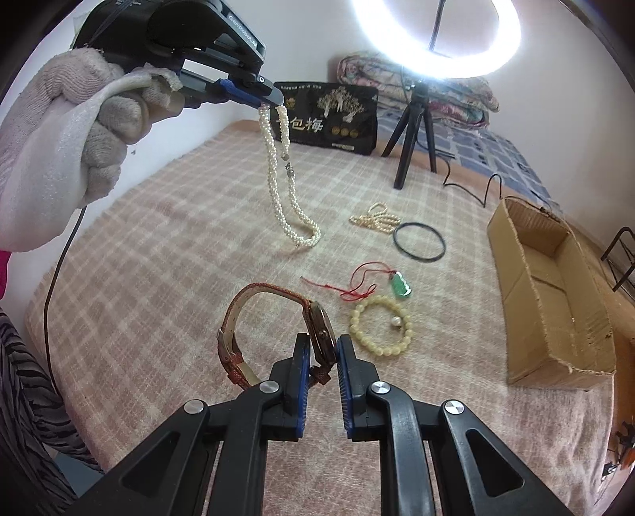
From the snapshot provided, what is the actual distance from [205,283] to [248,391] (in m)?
0.20

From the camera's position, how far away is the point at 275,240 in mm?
283

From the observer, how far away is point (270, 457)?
0.14 metres

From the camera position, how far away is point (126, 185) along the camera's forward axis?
372 millimetres

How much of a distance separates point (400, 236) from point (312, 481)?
0.28 m

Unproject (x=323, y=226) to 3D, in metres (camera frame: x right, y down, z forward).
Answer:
(0.005, -0.061, 0.301)

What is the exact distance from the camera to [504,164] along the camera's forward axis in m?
0.62

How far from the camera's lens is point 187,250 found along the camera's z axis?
0.886ft

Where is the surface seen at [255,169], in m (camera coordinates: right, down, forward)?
(-0.114, -0.190, 0.399)

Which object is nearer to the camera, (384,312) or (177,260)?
(384,312)

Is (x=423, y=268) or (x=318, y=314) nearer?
(x=318, y=314)

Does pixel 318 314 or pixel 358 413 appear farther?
pixel 318 314

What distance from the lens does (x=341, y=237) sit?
289 mm

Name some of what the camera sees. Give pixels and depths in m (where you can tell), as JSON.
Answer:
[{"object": "brown-strap watch", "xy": [318, 334], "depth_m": 0.110}, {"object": "small pearl strand", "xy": [373, 218]}, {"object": "black ring bangle", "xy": [420, 242]}, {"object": "black printed bag", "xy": [330, 115], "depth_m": 0.427}, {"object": "open cardboard box", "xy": [548, 302]}, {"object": "black tripod", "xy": [413, 131], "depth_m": 0.339}]

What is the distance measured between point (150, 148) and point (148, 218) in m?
0.22

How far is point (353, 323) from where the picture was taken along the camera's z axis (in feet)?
0.70

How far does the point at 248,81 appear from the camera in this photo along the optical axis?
142mm

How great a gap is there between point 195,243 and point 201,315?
0.354 feet
